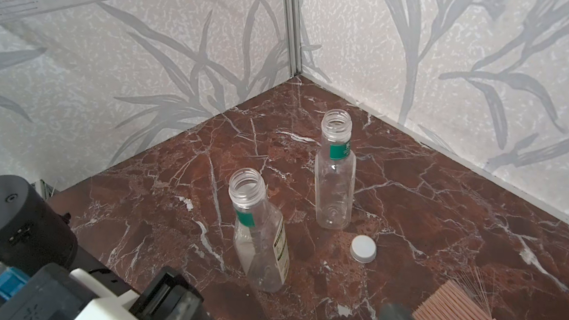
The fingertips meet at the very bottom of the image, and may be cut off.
[request] From fingertips to the white cap near (x=364, y=247), what's the distance?
A. 397 mm B. 589 mm
[reply] A. 397 mm
